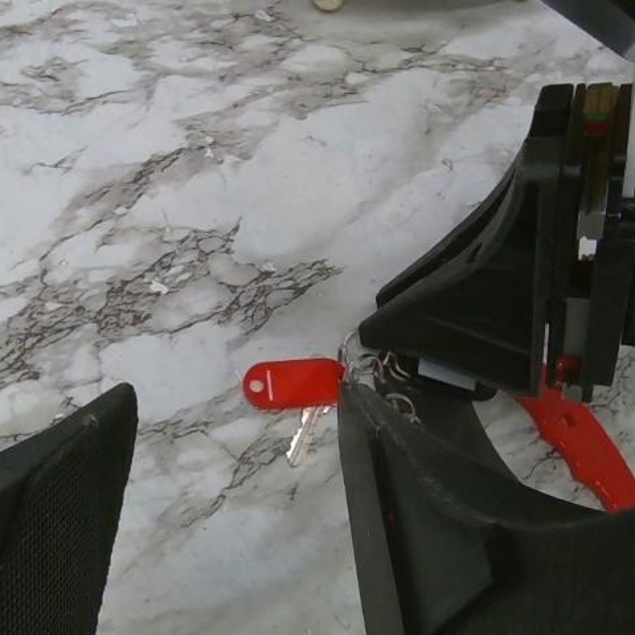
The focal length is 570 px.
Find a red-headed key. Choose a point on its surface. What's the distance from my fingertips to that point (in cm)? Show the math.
Where the fingertips would meet: at (236, 396), depth ≈ 14.9 cm
Red-headed key: at (293, 382), depth ≈ 25.7 cm
Ahead = object depth − fingertip depth = 25.7 − 14.9 = 10.8 cm
Right of the fingertips ≈ 2.0 cm
Down from the fingertips ≈ 0.7 cm
Distance = √(ahead² + right² + down²) = √(10.8² + 2.0² + 0.7²) = 11.0 cm
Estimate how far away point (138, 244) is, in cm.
28.1
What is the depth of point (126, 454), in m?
0.134
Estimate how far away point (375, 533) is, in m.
0.103
